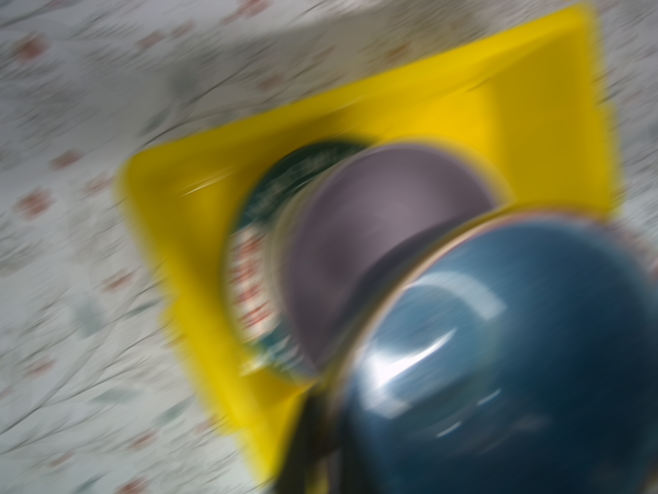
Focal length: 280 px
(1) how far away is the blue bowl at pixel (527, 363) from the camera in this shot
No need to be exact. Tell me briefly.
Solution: About 136 mm from the camera.
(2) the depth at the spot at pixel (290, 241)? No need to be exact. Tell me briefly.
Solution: Estimated at 136 mm.
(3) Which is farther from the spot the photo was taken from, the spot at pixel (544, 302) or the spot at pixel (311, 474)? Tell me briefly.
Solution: The spot at pixel (544, 302), I'd say.
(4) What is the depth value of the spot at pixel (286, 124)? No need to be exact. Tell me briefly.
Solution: That's 166 mm.
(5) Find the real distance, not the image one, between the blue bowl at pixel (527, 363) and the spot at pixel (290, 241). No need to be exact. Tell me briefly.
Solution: About 127 mm.
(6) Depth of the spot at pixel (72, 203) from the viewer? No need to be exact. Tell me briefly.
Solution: That's 216 mm.
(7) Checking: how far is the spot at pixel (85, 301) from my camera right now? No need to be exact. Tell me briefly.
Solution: Its depth is about 227 mm.
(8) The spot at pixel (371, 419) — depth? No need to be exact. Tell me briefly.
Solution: Its depth is about 129 mm.
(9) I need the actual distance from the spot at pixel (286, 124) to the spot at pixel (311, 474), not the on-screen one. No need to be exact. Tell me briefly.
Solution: I get 157 mm.
